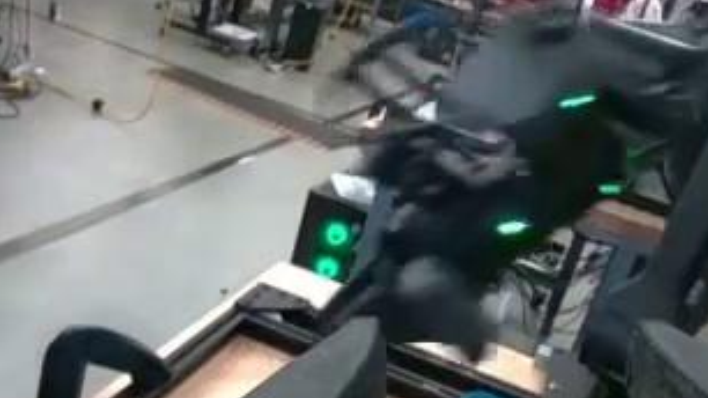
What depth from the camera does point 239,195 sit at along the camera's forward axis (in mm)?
3499

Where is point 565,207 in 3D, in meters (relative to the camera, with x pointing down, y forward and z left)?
(0.005, 0.412, -0.120)

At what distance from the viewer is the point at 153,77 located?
16.244ft

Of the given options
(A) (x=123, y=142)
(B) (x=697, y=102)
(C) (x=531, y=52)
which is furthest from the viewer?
(A) (x=123, y=142)

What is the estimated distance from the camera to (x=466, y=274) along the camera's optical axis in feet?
1.359

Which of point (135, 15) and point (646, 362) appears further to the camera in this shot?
point (135, 15)

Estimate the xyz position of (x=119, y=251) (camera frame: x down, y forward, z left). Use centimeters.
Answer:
(18.4, 272.0, 80.5)

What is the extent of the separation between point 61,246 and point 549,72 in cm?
253.7

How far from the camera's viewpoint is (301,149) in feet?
14.357

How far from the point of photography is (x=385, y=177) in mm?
410

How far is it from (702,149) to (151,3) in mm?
6454

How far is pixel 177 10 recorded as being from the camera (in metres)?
6.214

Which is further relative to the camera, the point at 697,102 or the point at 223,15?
the point at 223,15

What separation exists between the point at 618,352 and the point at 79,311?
1.984m

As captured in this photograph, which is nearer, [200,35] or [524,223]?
[524,223]

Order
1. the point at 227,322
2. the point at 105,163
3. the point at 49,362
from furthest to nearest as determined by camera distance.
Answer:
the point at 105,163, the point at 227,322, the point at 49,362

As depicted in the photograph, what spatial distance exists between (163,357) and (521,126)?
15.96 inches

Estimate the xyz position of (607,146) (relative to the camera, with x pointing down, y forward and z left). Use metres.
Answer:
(-0.029, 0.398, -0.139)

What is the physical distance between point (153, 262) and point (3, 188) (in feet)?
2.280

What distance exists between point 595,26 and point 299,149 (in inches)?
156.73

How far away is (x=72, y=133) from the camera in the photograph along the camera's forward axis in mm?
3680

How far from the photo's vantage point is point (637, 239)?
147.4cm

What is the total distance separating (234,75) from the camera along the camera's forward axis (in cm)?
540.7
